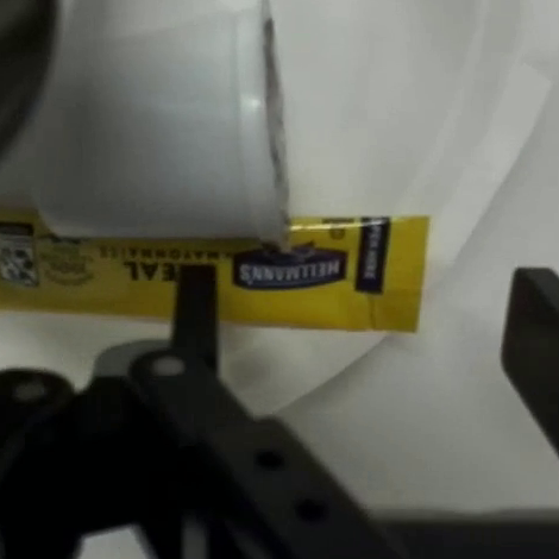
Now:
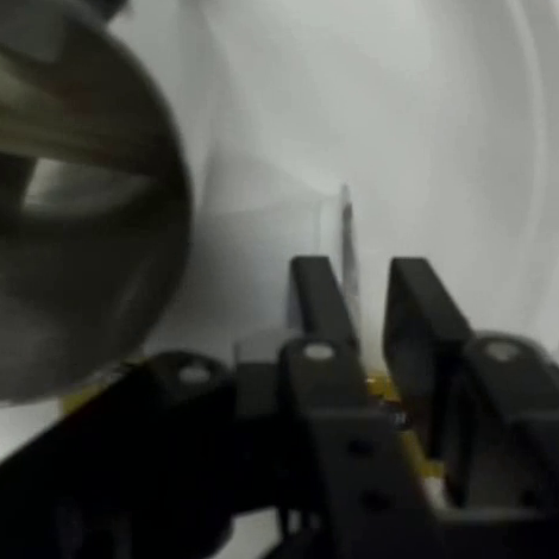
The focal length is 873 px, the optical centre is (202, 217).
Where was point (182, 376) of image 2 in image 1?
on the gripper
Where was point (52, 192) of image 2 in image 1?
out of view
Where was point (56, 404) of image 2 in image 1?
out of view
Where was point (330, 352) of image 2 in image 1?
on the gripper
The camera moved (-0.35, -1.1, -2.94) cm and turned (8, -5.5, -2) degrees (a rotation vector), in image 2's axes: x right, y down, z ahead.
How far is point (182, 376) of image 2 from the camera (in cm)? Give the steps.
Same point in image 1: it moves with the camera, so can't triangulate
Depth ≈ 11.8 cm
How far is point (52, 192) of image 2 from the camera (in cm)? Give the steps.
Same point in image 1: out of view, so can't triangulate
Depth ≈ 20.9 cm
